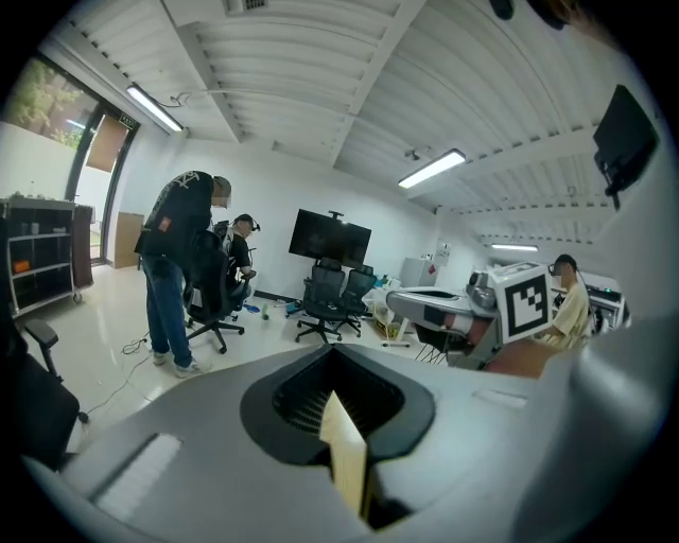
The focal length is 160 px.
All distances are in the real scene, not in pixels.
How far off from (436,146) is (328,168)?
1891mm

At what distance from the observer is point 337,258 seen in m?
2.540

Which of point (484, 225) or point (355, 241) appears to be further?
point (484, 225)

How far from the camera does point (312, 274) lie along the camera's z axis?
7.852 feet

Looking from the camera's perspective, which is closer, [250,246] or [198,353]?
[198,353]

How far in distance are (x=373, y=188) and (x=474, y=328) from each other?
132.09 inches

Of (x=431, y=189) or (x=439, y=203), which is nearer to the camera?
(x=431, y=189)

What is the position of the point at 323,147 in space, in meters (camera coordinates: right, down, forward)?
(-0.251, -2.179, 2.438)

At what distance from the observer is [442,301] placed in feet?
0.525

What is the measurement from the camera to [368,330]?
8.858ft

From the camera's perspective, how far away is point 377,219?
3057mm

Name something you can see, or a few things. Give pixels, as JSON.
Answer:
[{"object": "ribbed white ceiling", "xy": [317, 64]}]

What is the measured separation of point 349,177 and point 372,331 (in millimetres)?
2917

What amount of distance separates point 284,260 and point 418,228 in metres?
2.907

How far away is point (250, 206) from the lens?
2.540 metres

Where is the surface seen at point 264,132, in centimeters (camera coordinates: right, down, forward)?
(-127.6, -243.7, 215.3)

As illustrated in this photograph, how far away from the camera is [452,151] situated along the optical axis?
1198mm

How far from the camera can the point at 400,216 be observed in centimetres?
316.1
